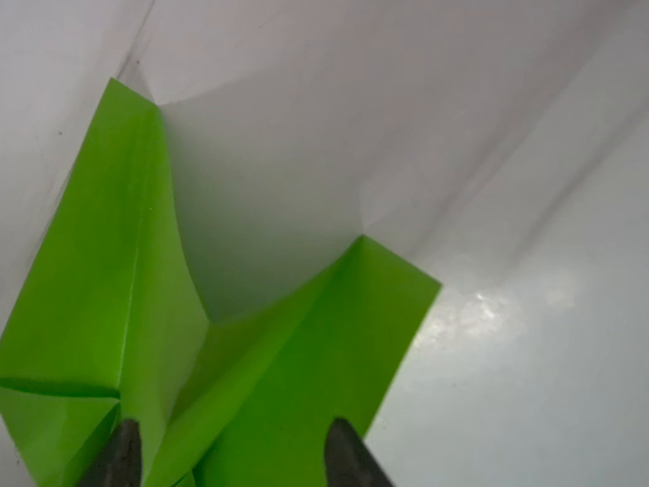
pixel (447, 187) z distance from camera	0.127 meters
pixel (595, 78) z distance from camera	0.117 meters
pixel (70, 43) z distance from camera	0.119 meters
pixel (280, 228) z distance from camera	0.133 meters
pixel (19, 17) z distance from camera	0.117 meters
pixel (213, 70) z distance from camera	0.120 meters
